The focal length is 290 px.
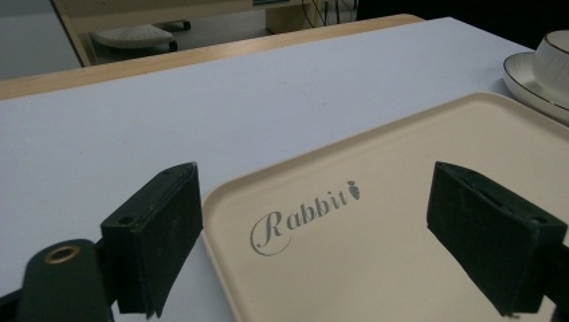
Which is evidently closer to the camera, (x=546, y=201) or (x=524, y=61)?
(x=546, y=201)

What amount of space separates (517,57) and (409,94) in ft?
0.55

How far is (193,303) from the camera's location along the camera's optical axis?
0.18m

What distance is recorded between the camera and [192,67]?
1.284 ft

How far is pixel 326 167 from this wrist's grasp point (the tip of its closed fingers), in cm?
15.3

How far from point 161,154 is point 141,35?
1652mm

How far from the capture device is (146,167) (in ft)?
0.84

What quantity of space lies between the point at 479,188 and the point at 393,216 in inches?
6.18

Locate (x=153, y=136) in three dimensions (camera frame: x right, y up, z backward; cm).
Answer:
(-13.0, 2.5, -28.8)

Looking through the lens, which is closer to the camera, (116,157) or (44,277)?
(44,277)

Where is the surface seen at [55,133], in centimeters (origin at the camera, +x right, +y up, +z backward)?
(-22.6, 2.7, -28.5)

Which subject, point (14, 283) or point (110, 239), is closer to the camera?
point (110, 239)

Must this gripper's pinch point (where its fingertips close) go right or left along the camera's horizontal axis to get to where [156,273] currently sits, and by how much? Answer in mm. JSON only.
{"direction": "left", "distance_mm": 41}

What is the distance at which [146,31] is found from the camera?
1.64 meters

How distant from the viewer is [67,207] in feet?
0.73

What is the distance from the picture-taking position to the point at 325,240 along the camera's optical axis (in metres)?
0.21

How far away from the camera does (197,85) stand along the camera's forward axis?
0.36m

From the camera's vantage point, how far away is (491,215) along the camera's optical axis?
0.237 feet

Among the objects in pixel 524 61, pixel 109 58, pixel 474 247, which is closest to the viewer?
pixel 474 247

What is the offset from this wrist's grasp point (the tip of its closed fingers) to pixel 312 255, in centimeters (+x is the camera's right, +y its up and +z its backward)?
(0.9, -5.8, -8.8)

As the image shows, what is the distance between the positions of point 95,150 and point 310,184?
7.94 inches

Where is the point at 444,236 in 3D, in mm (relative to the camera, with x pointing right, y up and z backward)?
(51, -24, -92)

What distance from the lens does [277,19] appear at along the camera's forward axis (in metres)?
1.84

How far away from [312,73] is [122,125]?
24.0 cm

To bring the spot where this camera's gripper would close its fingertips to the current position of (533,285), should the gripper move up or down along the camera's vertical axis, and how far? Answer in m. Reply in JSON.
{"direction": "down", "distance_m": 0.020}

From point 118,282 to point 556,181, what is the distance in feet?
1.13

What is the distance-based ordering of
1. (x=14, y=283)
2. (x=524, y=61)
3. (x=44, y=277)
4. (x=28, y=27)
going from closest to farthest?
1. (x=44, y=277)
2. (x=14, y=283)
3. (x=524, y=61)
4. (x=28, y=27)
